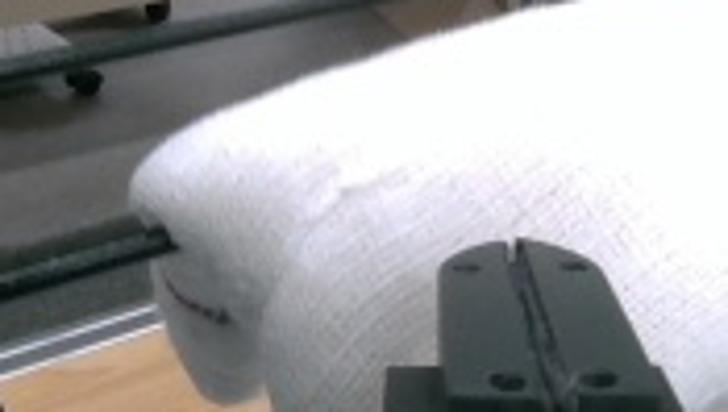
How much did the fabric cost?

Can't tell from the photo

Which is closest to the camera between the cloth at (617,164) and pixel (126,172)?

The cloth at (617,164)

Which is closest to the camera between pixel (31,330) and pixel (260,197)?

Pixel (260,197)

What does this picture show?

A large piece of white fabric hangs over a dark rod, with a dark gripper in front of it and a grey floor behind.

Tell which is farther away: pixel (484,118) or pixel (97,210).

Pixel (97,210)

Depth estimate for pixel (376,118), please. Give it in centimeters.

Around 13.8 cm

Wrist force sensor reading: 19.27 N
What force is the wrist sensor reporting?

The wrist sensor is reporting 19.27 N.

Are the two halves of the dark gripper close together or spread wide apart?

Close together

